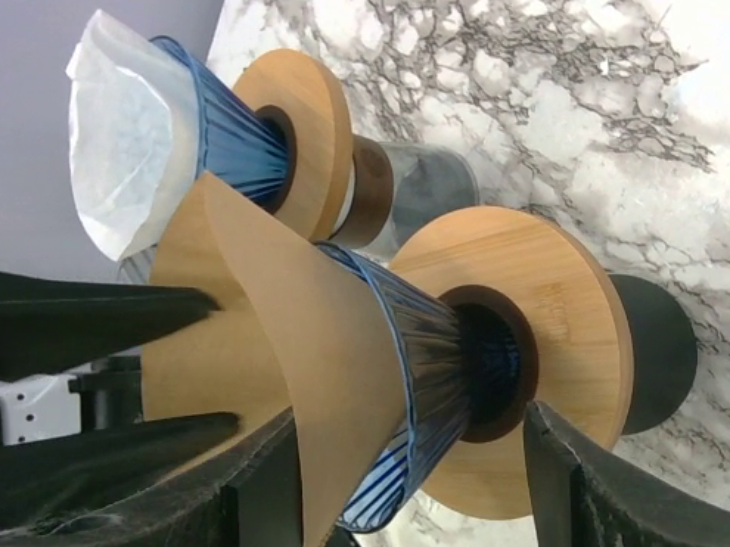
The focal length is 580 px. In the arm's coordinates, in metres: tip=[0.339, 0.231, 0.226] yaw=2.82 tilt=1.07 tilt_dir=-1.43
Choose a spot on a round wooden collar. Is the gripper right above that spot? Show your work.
Round wooden collar: at (288, 81)
Going straight down, the gripper lands at: (659, 383)
Offset right in the picture ≈ -0.147 m
Offset up in the picture ≈ 0.159 m
Picture right, in the arm's axes = (cos(yaw), sin(yaw)) = (cos(2.82), sin(2.82)) = (-0.949, 0.316)
Picture up, in the arm's axes = (-sin(yaw), cos(yaw)) = (-0.316, -0.949)
Move = offset right · picture right + offset up · picture up = -0.147 · (-0.949, 0.316) + 0.159 · (-0.316, -0.949) = (0.089, -0.197) m
Target = tip + move = (0.339, 0.231) + (0.089, -0.197) = (0.428, 0.034) m
Distance to move = √(0.089² + (-0.197)²) = 0.216 m
Lined up (within 0.02 m)? 0.216 ≥ 0.02, so no
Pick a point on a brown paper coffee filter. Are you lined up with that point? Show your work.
Brown paper coffee filter: at (298, 336)
Going straight down, the gripper lands at: (659, 383)
Offset right in the picture ≈ -0.012 m
Offset up in the picture ≈ 0.019 m
Picture right, in the arm's axes = (cos(yaw), sin(yaw)) = (cos(2.82), sin(2.82)) = (-0.949, 0.316)
Picture up, in the arm's axes = (-sin(yaw), cos(yaw)) = (-0.316, -0.949)
Move = offset right · picture right + offset up · picture up = -0.012 · (-0.949, 0.316) + 0.019 · (-0.316, -0.949) = (0.005, -0.022) m
Target = tip + move = (0.339, 0.231) + (0.005, -0.022) = (0.344, 0.209) m
Distance to move = √(0.005² + (-0.022)²) = 0.023 m
Lined up (within 0.02 m)? 0.023 ≥ 0.02, so no
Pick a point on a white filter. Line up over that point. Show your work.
White filter: at (151, 118)
Going straight down, the gripper lands at: (659, 383)
Offset right in the picture ≈ -0.142 m
Offset up in the picture ≈ 0.116 m
Picture right, in the arm's axes = (cos(yaw), sin(yaw)) = (cos(2.82), sin(2.82)) = (-0.949, 0.316)
Picture up, in the arm's axes = (-sin(yaw), cos(yaw)) = (-0.316, -0.949)
Move = offset right · picture right + offset up · picture up = -0.142 · (-0.949, 0.316) + 0.116 · (-0.316, -0.949) = (0.098, -0.155) m
Target = tip + move = (0.339, 0.231) + (0.098, -0.155) = (0.437, 0.076) m
Distance to move = √(0.098² + (-0.155)²) = 0.183 m
Lined up to begin with (within 0.02 m)? 0.183 ≥ 0.02, so no
